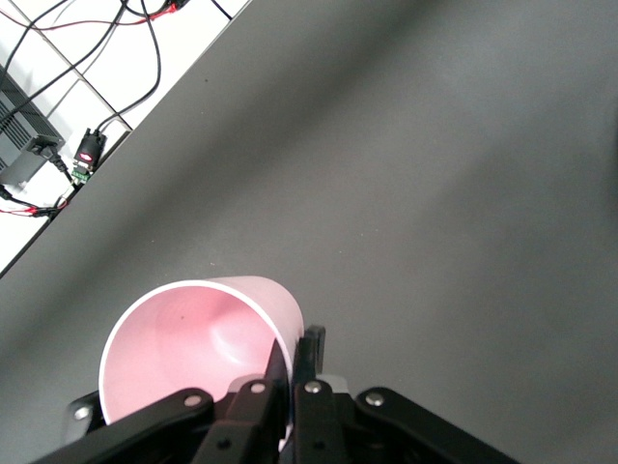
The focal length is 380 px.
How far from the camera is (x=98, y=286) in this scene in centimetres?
63.2

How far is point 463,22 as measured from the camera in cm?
52.3

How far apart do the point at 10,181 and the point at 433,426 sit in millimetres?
764

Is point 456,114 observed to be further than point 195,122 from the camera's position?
No

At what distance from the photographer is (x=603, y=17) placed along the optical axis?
0.501 m

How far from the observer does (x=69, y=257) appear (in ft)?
2.079

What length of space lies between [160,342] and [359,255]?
0.428 m

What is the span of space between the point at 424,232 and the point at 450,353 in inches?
7.51

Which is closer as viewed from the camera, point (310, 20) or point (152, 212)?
point (310, 20)

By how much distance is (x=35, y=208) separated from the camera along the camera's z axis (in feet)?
2.086

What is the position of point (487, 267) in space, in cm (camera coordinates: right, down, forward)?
(26.0, 5.0, 55.2)

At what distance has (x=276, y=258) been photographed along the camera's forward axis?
0.590 meters

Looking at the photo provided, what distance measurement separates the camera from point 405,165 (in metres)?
0.552

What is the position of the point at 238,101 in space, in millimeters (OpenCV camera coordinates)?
(-113, -202, 574)

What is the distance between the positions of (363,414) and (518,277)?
52.8 centimetres

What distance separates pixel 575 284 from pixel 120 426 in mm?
619

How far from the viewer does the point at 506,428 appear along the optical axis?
22.45 inches

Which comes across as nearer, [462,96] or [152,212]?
[462,96]

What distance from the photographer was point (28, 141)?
579 millimetres

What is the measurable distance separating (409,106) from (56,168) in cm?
58.3

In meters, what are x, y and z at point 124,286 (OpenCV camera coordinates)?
(-0.316, 0.090, 0.626)
